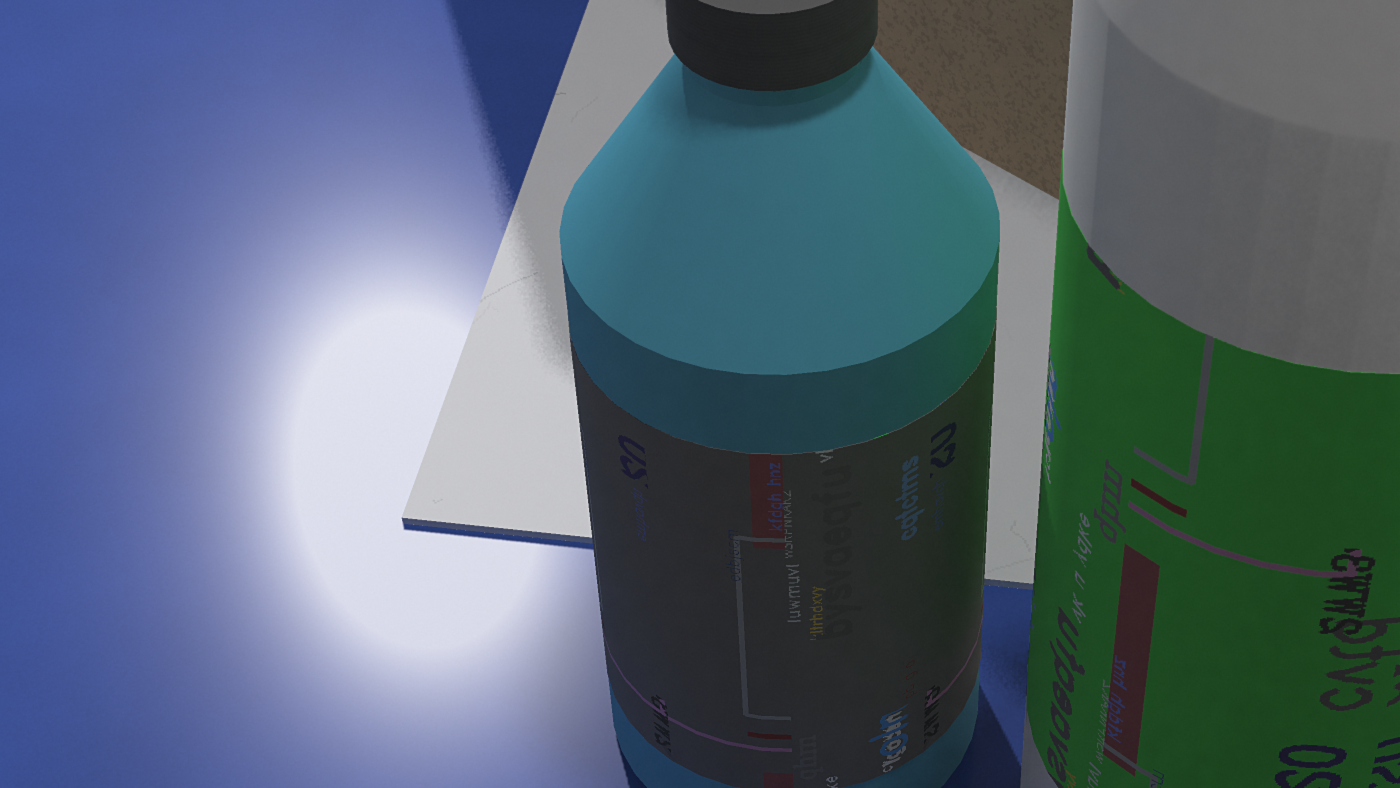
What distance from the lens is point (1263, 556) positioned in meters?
0.333

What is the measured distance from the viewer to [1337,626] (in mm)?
340

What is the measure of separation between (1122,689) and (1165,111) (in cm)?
10.4

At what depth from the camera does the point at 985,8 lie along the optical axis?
54.7cm

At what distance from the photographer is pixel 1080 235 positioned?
12.96 inches

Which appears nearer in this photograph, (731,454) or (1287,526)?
(1287,526)

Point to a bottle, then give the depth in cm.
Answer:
(785, 407), 36.7 cm

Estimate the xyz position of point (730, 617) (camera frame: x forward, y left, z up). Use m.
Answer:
(0.402, -0.005, -0.035)

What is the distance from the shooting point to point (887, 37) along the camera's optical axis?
57.7 centimetres

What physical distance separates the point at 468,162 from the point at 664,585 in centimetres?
20.5

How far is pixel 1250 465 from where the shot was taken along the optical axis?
1.062 feet

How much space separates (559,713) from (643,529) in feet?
0.263

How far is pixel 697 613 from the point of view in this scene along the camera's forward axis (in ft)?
1.326

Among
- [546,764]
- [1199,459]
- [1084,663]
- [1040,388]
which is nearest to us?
[1199,459]

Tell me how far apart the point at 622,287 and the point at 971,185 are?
55mm

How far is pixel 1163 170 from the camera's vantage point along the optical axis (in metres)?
0.303

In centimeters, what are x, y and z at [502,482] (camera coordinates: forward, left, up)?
(50.8, 3.9, -1.8)

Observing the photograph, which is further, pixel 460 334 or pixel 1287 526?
pixel 460 334
